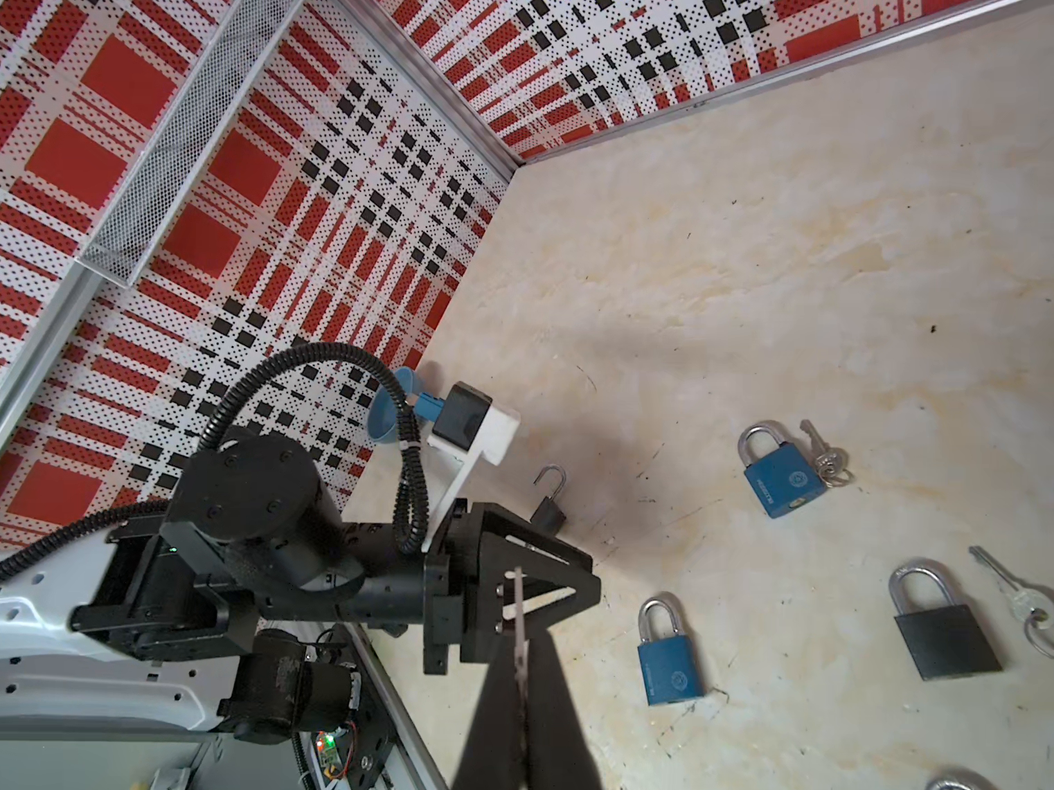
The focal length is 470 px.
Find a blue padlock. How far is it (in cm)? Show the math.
Pixel: (670, 672)
Opposite edges: (638, 653), (690, 643)
Size in pixels = sqrt((690 - 638)^2 + (653 - 643)^2) = 53 px
Physical size ≈ 3.6 cm
Depth = focal length * physical size / size in pixels = 470 * 3.6 / 53 = 31.9 cm
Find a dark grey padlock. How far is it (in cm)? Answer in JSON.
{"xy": [550, 510], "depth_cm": 44.1}
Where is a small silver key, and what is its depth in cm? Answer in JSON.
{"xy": [1030, 603], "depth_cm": 22.1}
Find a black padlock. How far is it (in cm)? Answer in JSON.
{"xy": [947, 643], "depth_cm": 22.9}
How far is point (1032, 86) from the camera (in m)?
0.312
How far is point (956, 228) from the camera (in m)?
0.310
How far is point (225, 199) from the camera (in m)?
0.654
